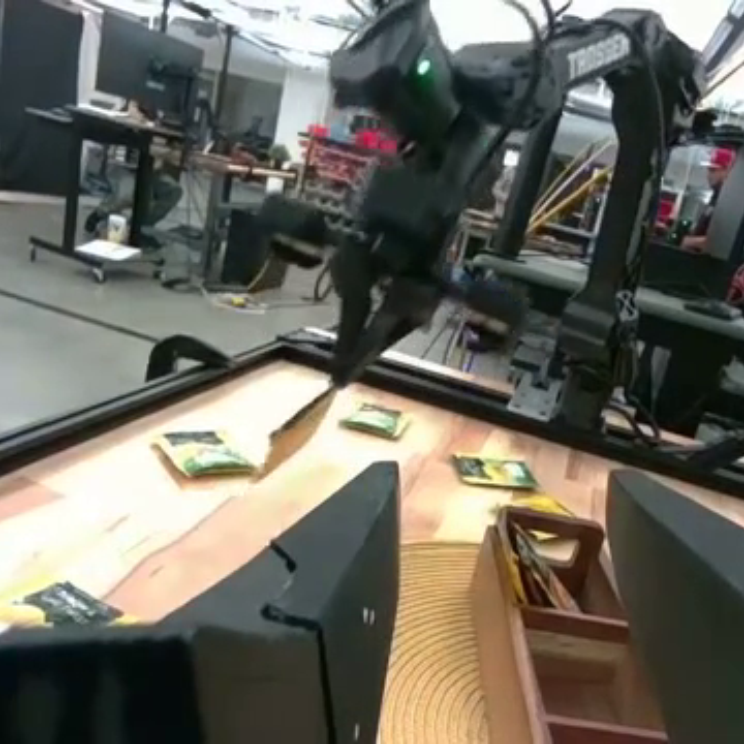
The approach-axis offset between the TCP and the wooden tray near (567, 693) is 175 mm.
In the wrist camera view, aligning the jaws with the wooden tray takes a move of 49 mm right and 218 mm down.
